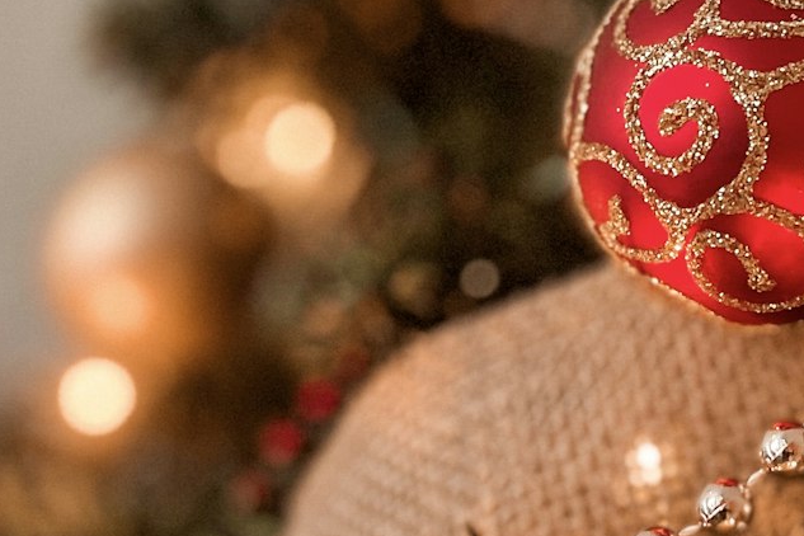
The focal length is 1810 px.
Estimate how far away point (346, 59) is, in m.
0.500
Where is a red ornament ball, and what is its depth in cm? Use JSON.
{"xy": [758, 130], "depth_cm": 29.0}
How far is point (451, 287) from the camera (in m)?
0.380
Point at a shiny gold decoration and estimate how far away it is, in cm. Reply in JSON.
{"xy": [151, 257], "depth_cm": 48.5}
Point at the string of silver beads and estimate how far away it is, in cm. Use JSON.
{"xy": [733, 495], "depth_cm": 28.9}
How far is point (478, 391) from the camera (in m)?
0.327
